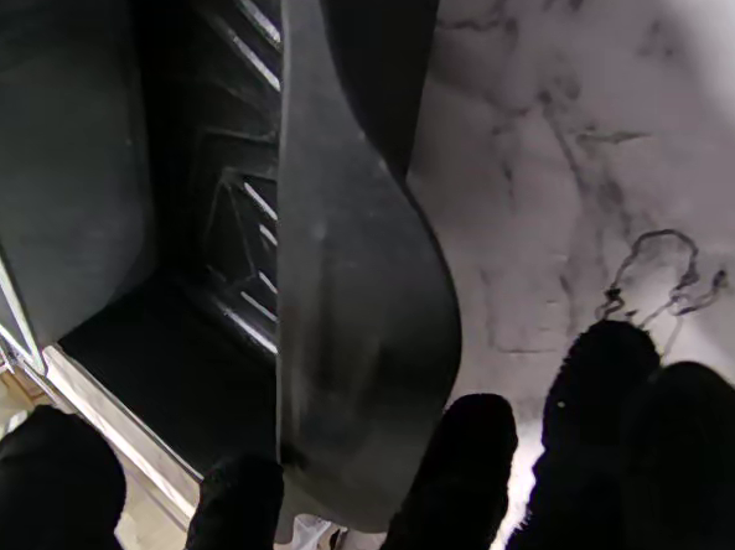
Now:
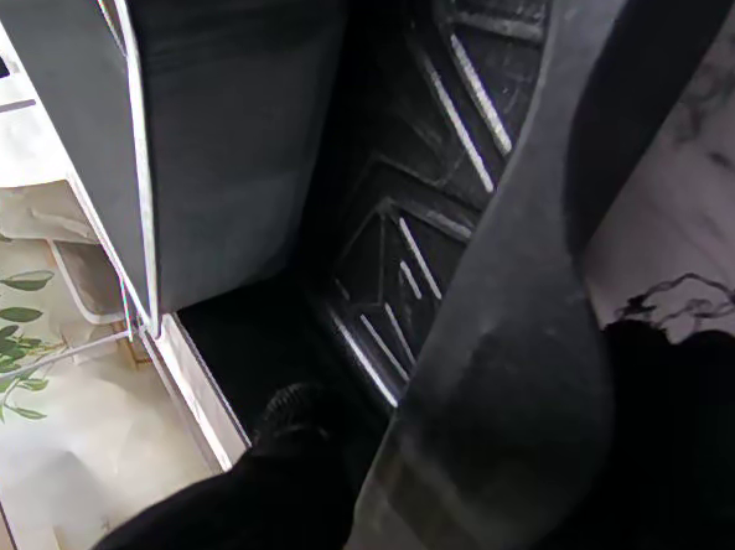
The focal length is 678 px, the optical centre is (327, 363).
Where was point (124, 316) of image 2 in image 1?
[1, 355]
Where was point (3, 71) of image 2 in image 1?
out of view
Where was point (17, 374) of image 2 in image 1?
out of view
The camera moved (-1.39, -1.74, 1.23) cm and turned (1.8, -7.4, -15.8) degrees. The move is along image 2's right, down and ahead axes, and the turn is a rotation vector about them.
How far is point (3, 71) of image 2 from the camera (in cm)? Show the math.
Match in image 1: out of view, so can't triangulate
Estimated depth ≈ 104.9 cm
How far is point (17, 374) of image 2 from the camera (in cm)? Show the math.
Match in image 1: out of view, so can't triangulate
Estimated depth ≈ 93.5 cm
